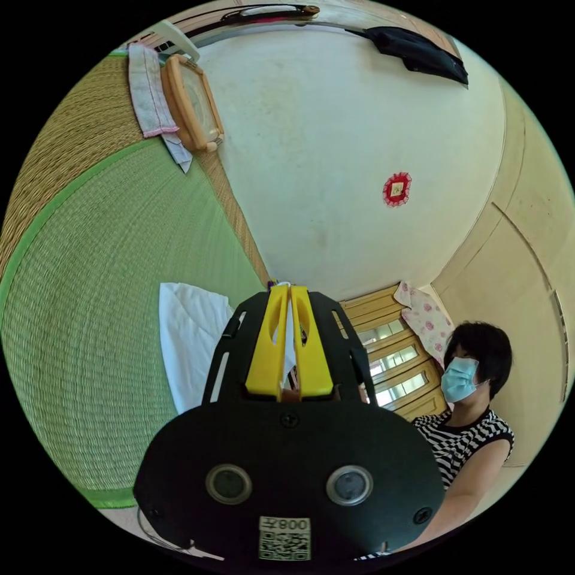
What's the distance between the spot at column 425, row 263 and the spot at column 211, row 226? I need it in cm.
Close to 298.7 cm.
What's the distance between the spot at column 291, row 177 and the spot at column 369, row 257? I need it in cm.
Close to 133.5 cm.
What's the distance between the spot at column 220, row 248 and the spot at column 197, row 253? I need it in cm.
Close to 20.0 cm.
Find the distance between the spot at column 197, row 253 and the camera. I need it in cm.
Somewhere near 46.2 cm.
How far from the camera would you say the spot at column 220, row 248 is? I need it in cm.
The spot at column 220, row 248 sits about 65.1 cm away.
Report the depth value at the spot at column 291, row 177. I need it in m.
Estimated at 1.005 m.
